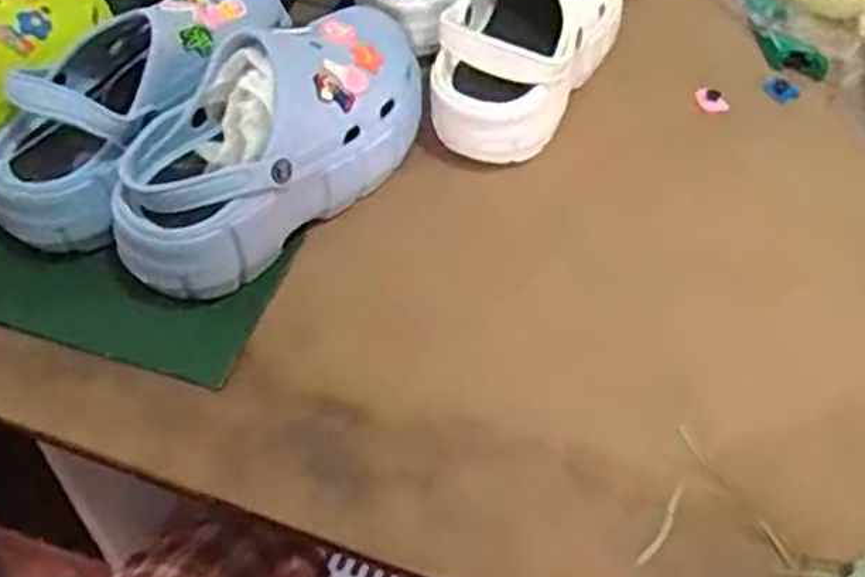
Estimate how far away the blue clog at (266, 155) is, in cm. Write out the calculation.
Edge pixels: (116, 253), (405, 38)
Physical size ≈ 24.7 cm
Apparent size = √((405 - 116)² + (253 - 38)²) = 360 px
Focal length ≈ 910 px
Depth = focal length · physical size / apparent size = 910 · 24.7 / 360 = 62.4 cm
